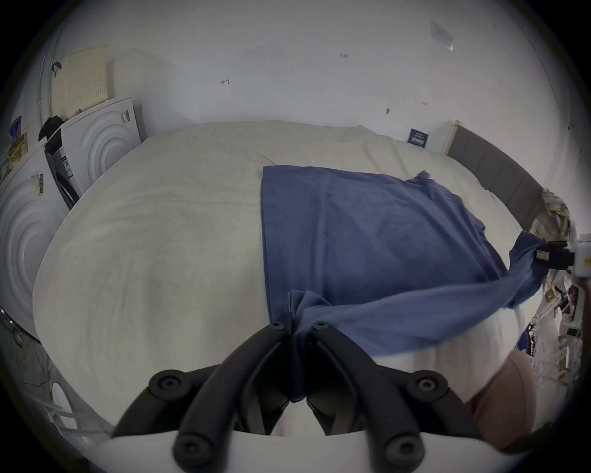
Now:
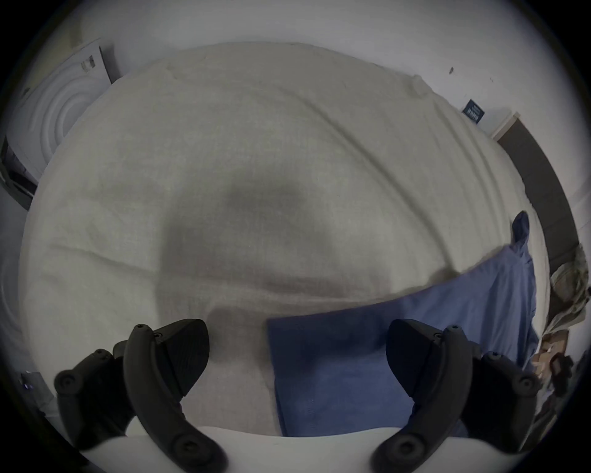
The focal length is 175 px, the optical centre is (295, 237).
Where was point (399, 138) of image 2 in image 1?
[312, 164]
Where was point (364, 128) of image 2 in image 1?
[292, 164]
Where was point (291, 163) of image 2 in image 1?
[258, 176]
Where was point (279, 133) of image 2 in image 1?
[255, 169]
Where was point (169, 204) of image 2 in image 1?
[214, 187]
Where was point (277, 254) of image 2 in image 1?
[251, 195]
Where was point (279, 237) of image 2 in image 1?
[252, 192]
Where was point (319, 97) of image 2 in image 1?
[274, 155]
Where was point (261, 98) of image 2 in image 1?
[248, 157]
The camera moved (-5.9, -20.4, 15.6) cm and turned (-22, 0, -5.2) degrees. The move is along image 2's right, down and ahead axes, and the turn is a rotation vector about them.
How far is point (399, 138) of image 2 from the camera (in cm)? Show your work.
Match in image 1: (312, 164)
Lens distortion: too large to triangulate
Depth: about 16.4 cm
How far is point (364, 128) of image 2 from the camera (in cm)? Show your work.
Match in image 1: (292, 164)
Lens distortion: too large to triangulate
Depth: about 15.6 cm
